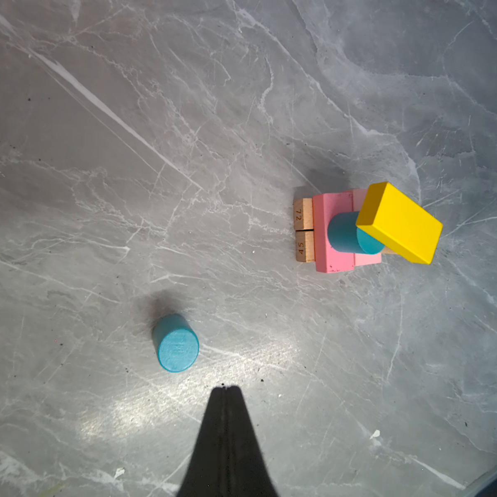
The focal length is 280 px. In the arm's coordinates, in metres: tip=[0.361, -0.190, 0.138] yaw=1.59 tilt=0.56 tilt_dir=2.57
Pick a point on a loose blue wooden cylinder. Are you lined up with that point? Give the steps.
Loose blue wooden cylinder: pixel (176, 344)
Spot straight below the gripper: (173, 323)
Gap right in the image ≈ 0.001 m
Gap up in the image ≈ -0.012 m
Image right, in the arm's axes = (cos(yaw), sin(yaw)) = (cos(1.59), sin(1.59)) = (-0.019, 1.000)
Image up, in the arm's axes = (-sin(yaw), cos(yaw)) = (-1.000, -0.019)
Move = gap right × image right + gap up × image up = 0.001 × (-0.019, 1.000) + (-0.012) × (-1.000, -0.019) = (0.012, 0.001) m
Goal = tip + move = (0.361, -0.190) + (0.012, 0.001) = (0.373, -0.189) m
Length of the move = √(0.012² + 0.001²) = 0.012 m
Lined up (within 0.02 m)? 0.012 < 0.02, so yes
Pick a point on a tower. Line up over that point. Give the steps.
Tower: pixel (333, 232)
Spot straight below the gripper: (173, 323)
Gap right in the image ≈ 0.122 m
Gap up in the image ≈ 0.059 m
Image right, in the arm's axes = (cos(yaw), sin(yaw)) = (cos(1.59), sin(1.59)) = (-0.019, 1.000)
Image up, in the arm's axes = (-sin(yaw), cos(yaw)) = (-1.000, -0.019)
Move = gap right × image right + gap up × image up = 0.122 × (-0.019, 1.000) + 0.059 × (-1.000, -0.019) = (-0.061, 0.121) m
Goal = tip + move = (0.361, -0.190) + (-0.061, 0.121) = (0.300, -0.069) m
Length of the move = √((-0.061)² + 0.121²) = 0.136 m
Lined up already (within 0.02 m)? 0.136 ≥ 0.02, so no
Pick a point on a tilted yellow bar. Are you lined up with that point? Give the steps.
Tilted yellow bar: pixel (398, 224)
Spot straight below the gripper: (173, 323)
Gap right in the image ≈ 0.141 m
Gap up in the image ≈ 0.062 m
Image right, in the arm's axes = (cos(yaw), sin(yaw)) = (cos(1.59), sin(1.59)) = (-0.019, 1.000)
Image up, in the arm's axes = (-sin(yaw), cos(yaw)) = (-1.000, -0.019)
Move = gap right × image right + gap up × image up = 0.141 × (-0.019, 1.000) + 0.062 × (-1.000, -0.019) = (-0.065, 0.140) m
Goal = tip + move = (0.361, -0.190) + (-0.065, 0.140) = (0.296, -0.050) m
Length of the move = √((-0.065)² + 0.140²) = 0.154 m
Lined up (within 0.02 m)? 0.154 ≥ 0.02, so no
